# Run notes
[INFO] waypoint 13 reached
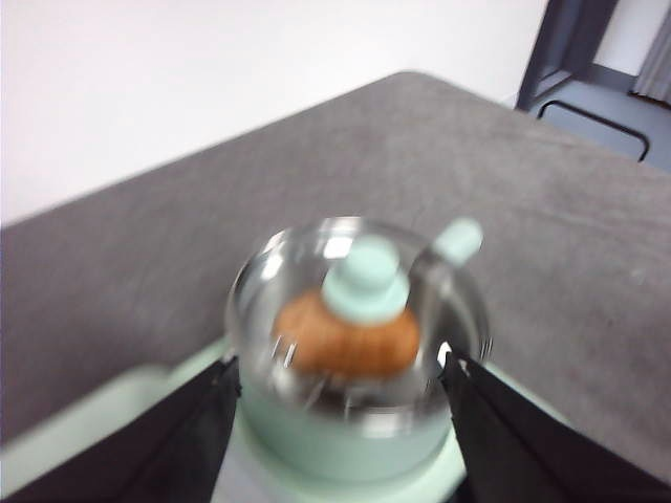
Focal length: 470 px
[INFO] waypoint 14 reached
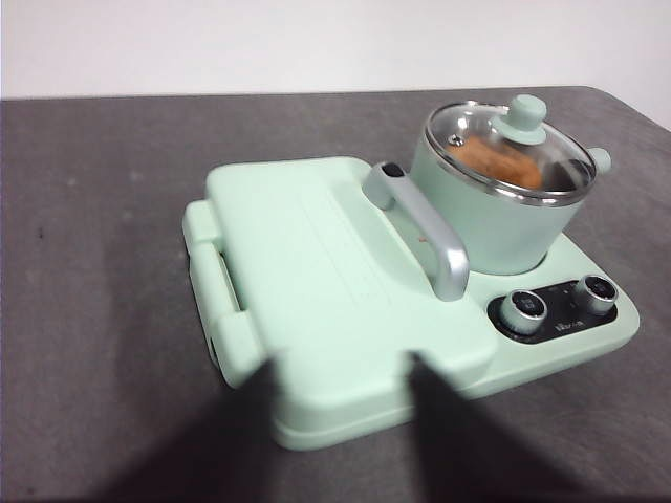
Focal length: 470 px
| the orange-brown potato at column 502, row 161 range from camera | 0.421m |
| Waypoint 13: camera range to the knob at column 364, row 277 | 0.256m |
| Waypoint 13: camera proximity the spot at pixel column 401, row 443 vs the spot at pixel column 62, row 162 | the spot at pixel column 401, row 443 |
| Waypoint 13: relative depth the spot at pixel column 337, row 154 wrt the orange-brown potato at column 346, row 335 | 0.402m |
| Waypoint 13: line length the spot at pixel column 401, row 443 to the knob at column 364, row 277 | 0.089m |
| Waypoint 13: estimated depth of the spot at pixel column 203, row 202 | 0.569m |
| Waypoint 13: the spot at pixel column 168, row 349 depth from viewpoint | 0.418m |
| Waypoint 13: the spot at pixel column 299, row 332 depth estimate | 0.279m |
